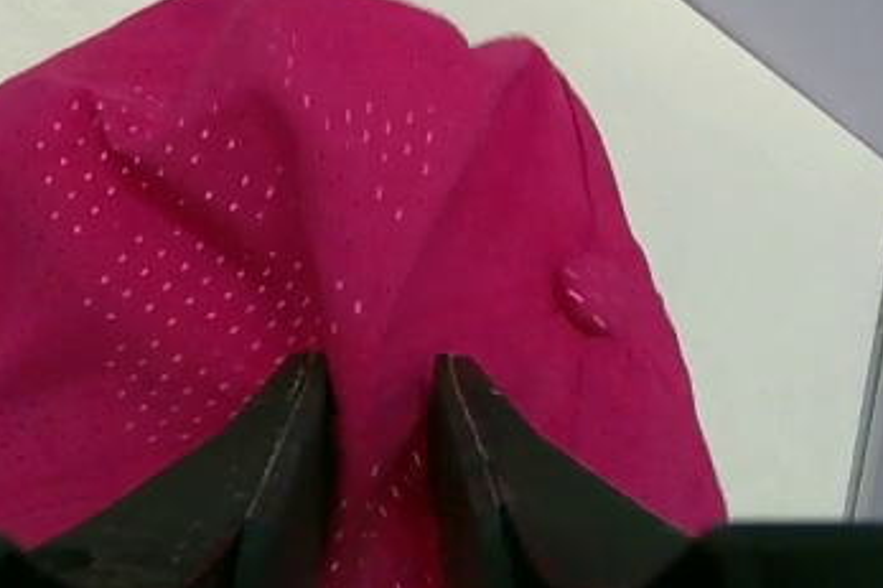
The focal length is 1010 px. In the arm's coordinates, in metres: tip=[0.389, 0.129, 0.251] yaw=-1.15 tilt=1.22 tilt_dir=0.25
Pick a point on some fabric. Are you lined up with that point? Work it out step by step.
Fabric: at (276, 166)
Where the gripper would land, going straight down: (361, 354)
Offset right in the image: about -0.015 m
Offset up in the image: about 0.027 m
Image right, in the arm's axes = (cos(yaw), sin(yaw)) = (cos(-1.15), sin(-1.15)) = (0.408, -0.913)
Image up, in the arm's axes = (-sin(yaw), cos(yaw)) = (0.913, 0.408)
Move = offset right * image right + offset up * image up = -0.015 * (0.408, -0.913) + 0.027 * (0.913, 0.408) = (0.019, 0.025) m
New position = tip + move = (0.389, 0.129) + (0.019, 0.025) = (0.408, 0.154) m
Distance to move = sqrt(0.019^2 + 0.025^2) = 0.031 m
Lined up (within 0.02 m)? 0.031 >= 0.02, so no
